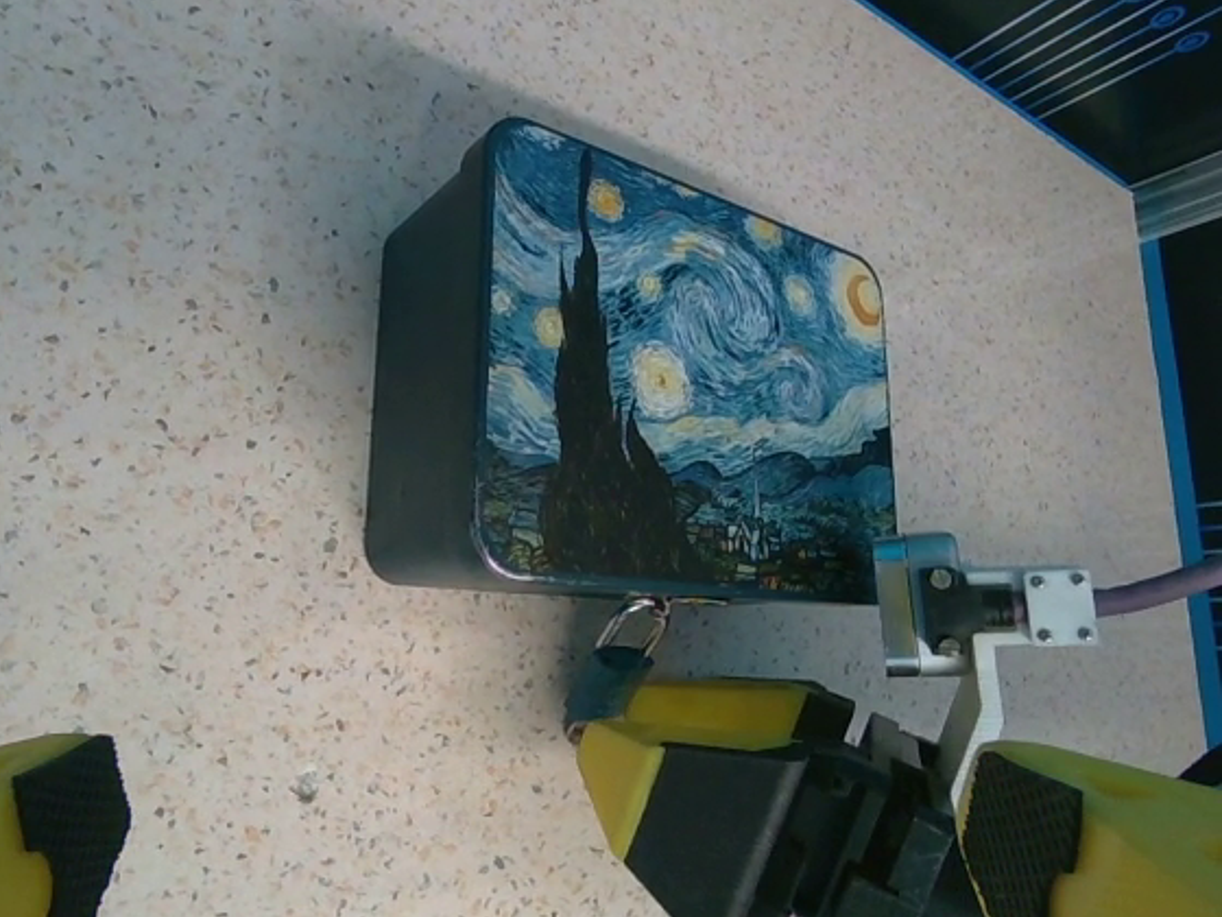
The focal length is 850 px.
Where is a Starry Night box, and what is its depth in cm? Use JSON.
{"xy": [633, 378], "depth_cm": 24.3}
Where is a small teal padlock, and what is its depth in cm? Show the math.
Location: (614, 673)
Endpoints: (591, 655), (643, 683)
Size in pixels = sqrt((643 - 591)^2 + (683 - 655)^2) = 59 px
Real size ≈ 1.9 cm
Depth = focal length * real size / size in pixels = 850 * 1.9 / 59 = 27.4 cm
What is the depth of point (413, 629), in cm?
27.5
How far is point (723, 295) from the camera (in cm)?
27.0
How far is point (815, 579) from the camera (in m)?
0.27
